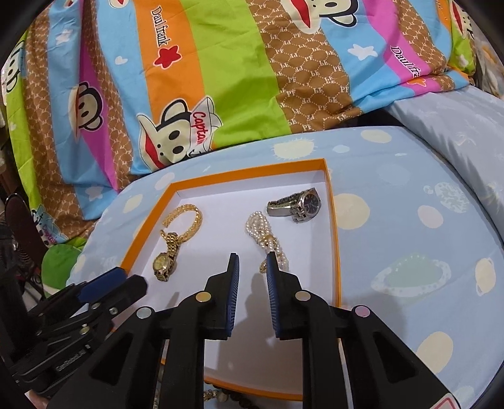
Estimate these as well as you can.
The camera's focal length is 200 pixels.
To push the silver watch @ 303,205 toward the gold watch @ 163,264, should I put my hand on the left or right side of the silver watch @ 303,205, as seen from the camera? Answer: right
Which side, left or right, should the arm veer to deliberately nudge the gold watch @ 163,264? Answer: left
